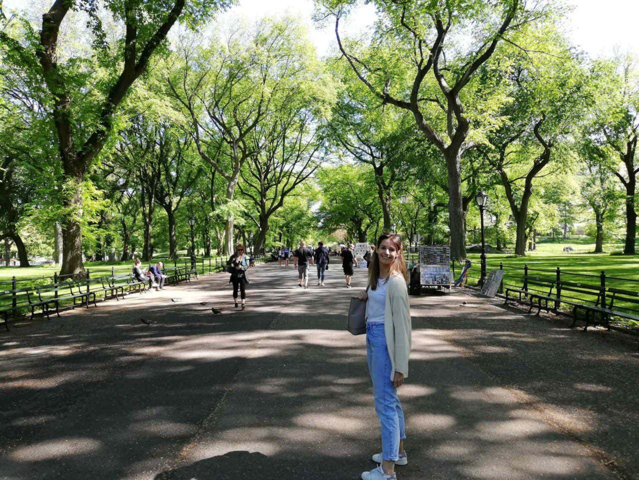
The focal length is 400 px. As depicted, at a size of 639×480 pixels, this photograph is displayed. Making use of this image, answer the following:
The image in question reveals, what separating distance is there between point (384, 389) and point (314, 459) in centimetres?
92

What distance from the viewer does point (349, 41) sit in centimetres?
2234

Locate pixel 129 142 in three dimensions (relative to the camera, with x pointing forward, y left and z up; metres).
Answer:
(34.38, 16.42, 8.41)

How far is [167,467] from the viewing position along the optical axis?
3299mm

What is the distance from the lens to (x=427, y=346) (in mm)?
7086

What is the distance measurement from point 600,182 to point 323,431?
4739cm

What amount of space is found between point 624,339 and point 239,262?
9055 mm

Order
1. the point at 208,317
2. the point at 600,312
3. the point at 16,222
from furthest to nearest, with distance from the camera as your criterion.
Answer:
the point at 16,222
the point at 208,317
the point at 600,312

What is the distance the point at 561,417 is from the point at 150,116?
1056 inches

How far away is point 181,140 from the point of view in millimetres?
38531

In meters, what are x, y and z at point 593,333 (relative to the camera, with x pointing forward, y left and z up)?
(8.24, -5.67, -1.93)

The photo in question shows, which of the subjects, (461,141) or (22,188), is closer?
(461,141)

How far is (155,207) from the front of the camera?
173 ft

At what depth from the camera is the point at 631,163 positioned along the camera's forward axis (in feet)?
108

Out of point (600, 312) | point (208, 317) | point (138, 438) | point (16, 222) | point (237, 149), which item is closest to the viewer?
point (138, 438)

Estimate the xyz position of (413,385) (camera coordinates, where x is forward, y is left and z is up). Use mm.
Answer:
(5148, -1215, -1879)

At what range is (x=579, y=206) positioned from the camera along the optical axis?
51.8 meters

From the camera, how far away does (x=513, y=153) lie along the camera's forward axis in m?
35.2

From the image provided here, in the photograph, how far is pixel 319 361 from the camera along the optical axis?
20.1 ft

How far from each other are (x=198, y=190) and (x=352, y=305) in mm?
43566

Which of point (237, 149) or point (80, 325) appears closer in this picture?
point (80, 325)

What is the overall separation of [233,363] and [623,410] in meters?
5.01

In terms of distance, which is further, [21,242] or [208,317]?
[21,242]
